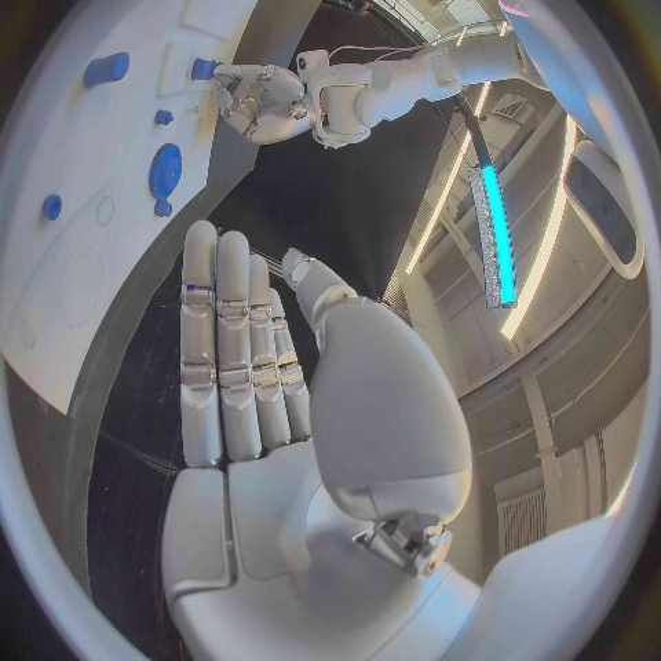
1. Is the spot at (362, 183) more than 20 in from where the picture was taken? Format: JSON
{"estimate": true}
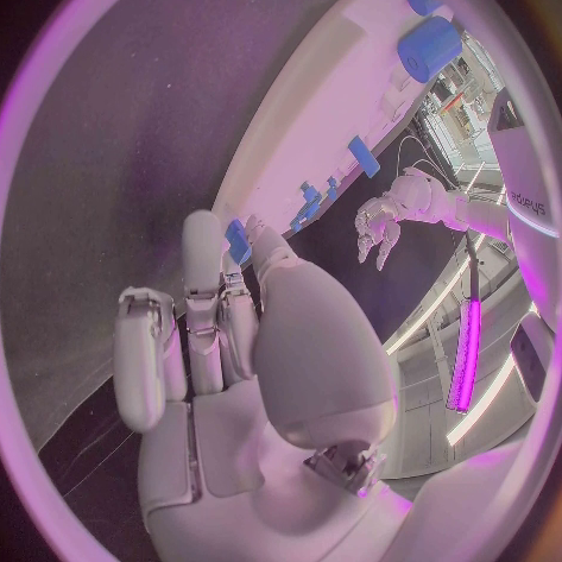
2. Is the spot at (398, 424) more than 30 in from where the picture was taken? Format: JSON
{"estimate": true}
